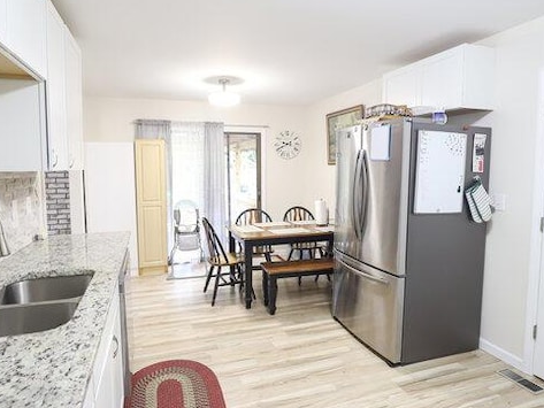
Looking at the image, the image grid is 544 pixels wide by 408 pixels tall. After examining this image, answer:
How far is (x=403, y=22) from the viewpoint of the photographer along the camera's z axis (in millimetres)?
2399

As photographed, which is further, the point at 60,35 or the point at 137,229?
the point at 137,229

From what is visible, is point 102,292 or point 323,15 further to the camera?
point 323,15

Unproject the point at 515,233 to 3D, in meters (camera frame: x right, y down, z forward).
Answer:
(1.76, 0.21, 2.59)

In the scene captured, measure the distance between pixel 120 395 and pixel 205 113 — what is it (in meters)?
4.20

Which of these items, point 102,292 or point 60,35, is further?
point 60,35

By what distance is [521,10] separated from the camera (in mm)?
2256

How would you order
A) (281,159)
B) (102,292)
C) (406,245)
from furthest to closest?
(281,159)
(406,245)
(102,292)

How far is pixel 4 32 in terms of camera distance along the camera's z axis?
48.6 inches

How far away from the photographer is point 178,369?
251 cm

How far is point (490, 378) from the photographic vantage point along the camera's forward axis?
97.9 inches

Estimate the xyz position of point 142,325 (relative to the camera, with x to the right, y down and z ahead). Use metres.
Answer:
(-1.19, 1.11, 3.20)

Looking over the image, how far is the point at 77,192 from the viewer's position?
3908 mm

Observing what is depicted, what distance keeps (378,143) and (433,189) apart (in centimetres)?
50

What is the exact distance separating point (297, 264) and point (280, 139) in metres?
2.62

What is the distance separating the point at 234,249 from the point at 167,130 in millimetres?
2036

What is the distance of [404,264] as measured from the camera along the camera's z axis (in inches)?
99.6

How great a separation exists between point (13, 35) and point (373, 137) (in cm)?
222

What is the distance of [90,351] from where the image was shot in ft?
3.31

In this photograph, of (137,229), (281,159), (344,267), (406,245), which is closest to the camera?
(406,245)

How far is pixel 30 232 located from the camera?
2374 mm

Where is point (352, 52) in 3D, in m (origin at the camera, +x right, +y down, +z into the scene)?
(0.70, -1.33, 3.03)

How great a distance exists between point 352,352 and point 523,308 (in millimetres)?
1255
